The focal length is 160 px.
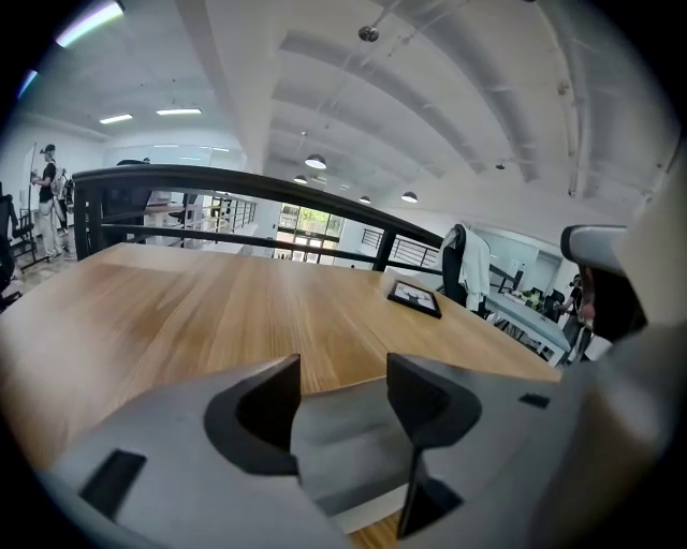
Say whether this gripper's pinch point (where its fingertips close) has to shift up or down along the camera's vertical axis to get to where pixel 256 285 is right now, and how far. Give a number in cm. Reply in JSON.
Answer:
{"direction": "up", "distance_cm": 3.2}

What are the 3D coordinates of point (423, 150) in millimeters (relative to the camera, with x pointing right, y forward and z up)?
(2141, 3453, 3352)

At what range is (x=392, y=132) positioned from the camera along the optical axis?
314.5 cm

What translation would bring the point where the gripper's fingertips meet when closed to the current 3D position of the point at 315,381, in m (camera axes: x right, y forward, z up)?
(-0.038, 0.041, -0.058)

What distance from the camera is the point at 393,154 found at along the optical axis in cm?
400.7

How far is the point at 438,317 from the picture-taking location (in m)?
0.382

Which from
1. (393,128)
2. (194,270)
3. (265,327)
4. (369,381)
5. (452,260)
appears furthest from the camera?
(393,128)

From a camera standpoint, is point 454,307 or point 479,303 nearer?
point 454,307

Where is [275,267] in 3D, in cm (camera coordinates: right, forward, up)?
(-18.9, 43.0, 2.1)

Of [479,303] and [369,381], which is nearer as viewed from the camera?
[369,381]

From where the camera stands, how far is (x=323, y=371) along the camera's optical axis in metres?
0.165

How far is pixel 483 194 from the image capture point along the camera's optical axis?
11.170 feet

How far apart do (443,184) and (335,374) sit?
6.071 meters

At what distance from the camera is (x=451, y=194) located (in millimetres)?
4208

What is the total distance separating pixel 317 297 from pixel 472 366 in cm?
32.3

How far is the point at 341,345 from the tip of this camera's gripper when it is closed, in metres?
0.113

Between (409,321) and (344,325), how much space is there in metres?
0.160

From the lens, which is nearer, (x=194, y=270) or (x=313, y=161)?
(x=194, y=270)

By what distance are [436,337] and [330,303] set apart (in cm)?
22.7

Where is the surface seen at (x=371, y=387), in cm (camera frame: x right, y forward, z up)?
(3.1, 15.7, -12.5)

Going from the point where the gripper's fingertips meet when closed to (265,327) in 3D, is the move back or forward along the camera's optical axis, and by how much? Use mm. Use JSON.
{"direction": "forward", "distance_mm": 95}

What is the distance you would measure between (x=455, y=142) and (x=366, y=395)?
4869 mm

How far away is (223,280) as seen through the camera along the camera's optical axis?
0.285 metres

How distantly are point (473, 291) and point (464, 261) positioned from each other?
6.39 inches

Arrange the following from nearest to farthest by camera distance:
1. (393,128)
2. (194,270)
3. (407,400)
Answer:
(407,400) → (194,270) → (393,128)

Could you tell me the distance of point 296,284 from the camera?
36.3 centimetres

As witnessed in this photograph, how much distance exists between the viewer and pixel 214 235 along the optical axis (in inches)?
19.33
